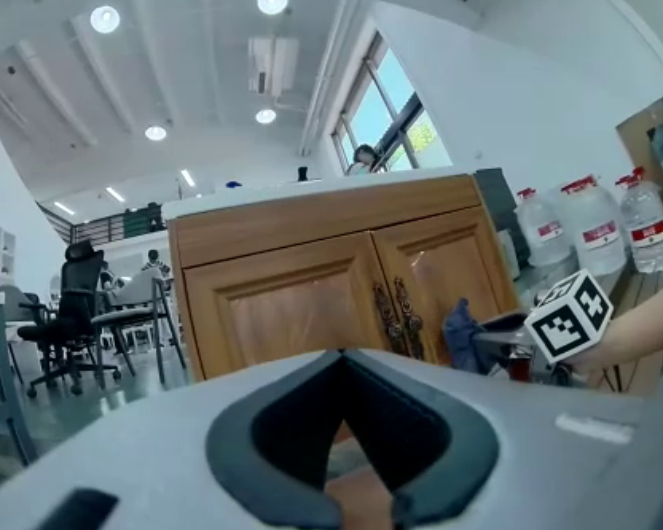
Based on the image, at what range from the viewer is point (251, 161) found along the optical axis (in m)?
6.353

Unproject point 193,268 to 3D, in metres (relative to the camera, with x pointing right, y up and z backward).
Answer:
(-0.178, -0.007, -0.287)

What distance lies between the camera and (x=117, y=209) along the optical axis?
531.3 cm

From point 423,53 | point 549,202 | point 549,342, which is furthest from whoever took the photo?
point 423,53

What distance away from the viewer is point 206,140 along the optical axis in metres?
5.944

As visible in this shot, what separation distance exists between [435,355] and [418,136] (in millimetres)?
4040

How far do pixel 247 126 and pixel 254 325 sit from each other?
25.539 feet

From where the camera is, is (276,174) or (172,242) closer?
(172,242)

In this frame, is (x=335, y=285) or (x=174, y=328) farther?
(x=174, y=328)

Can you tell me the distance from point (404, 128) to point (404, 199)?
160.64 inches

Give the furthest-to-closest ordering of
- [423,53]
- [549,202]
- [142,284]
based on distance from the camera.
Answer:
1. [423,53]
2. [142,284]
3. [549,202]

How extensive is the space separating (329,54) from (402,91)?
1.824 meters

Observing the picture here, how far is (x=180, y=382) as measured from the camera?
119.1 centimetres

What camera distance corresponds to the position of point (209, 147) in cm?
598.6

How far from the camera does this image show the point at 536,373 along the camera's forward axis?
23.7 cm

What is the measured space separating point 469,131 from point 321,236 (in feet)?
9.553

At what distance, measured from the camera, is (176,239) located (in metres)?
0.284

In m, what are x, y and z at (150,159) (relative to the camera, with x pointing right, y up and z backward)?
(-5.218, 2.877, -5.509)

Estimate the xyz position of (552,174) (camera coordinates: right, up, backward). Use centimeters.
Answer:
(201.2, 76.7, -160.9)

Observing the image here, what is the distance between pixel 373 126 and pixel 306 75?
2.285 metres

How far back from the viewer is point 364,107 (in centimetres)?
456.7

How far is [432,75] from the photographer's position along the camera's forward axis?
2384 millimetres

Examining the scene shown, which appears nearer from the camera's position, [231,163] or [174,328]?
[174,328]
